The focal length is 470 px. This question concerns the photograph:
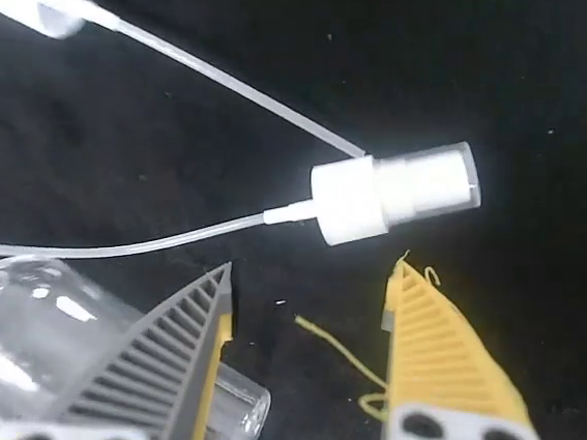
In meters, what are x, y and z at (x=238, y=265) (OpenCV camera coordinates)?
(-0.019, 0.016, 0.161)

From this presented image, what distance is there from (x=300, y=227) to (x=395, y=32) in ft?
0.222

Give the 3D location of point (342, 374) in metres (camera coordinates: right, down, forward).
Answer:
(0.017, 0.053, 0.163)

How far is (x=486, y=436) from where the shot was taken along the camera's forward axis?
7.4 centimetres

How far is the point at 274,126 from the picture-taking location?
5.94 inches

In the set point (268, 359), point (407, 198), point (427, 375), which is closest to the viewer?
point (427, 375)

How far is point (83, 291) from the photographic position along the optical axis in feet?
0.558

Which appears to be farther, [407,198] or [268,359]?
[268,359]

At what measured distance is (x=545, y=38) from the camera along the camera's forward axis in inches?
5.53

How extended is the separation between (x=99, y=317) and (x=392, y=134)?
0.397 feet

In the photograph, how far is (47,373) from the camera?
7.06 inches

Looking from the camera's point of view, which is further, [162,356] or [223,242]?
[223,242]

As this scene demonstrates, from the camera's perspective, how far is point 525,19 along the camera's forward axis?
0.140 meters

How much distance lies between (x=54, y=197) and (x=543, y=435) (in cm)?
18.5

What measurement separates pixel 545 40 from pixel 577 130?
0.094 feet

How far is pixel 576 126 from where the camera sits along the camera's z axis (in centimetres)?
14.3

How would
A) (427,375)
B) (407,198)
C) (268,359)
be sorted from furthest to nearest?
(268,359) → (407,198) → (427,375)

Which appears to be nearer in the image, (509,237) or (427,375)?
(427,375)

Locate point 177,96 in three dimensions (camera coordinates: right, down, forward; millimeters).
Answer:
(-38, -41, 154)

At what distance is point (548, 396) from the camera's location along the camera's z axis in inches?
6.20

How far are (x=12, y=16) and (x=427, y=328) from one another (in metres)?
0.157

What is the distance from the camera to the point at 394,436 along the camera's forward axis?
74 mm
